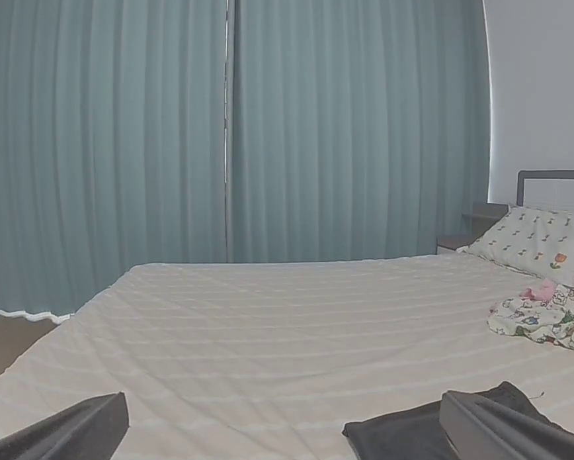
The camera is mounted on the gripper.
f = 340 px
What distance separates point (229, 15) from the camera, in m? 1.71 m
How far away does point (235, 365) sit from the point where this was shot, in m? 0.66 m
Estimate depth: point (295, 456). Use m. 0.41 m
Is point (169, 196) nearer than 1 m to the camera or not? no
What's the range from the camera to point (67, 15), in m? 1.58 m
